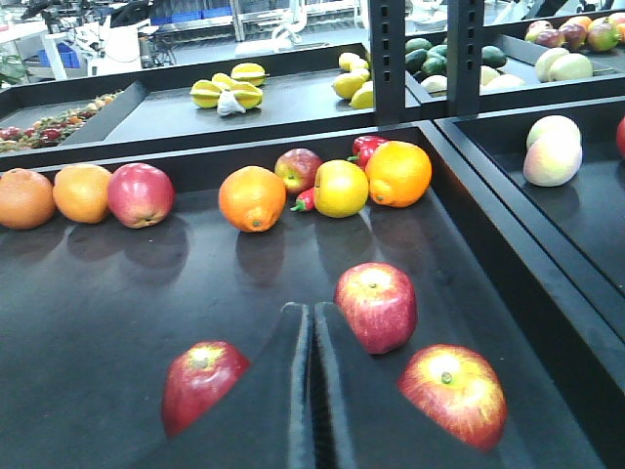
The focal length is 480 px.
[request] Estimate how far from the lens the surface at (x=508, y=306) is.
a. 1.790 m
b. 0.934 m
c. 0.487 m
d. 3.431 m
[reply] c
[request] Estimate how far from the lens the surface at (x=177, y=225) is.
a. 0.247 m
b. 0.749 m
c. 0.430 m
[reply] b
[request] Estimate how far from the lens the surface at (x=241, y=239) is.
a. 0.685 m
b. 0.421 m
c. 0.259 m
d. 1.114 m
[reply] a
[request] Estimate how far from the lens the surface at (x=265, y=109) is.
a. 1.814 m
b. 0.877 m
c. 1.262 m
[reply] c
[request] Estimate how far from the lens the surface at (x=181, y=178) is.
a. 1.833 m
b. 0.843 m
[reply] b
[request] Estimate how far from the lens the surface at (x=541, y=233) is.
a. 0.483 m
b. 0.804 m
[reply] a
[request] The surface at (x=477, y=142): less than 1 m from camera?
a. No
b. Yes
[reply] b
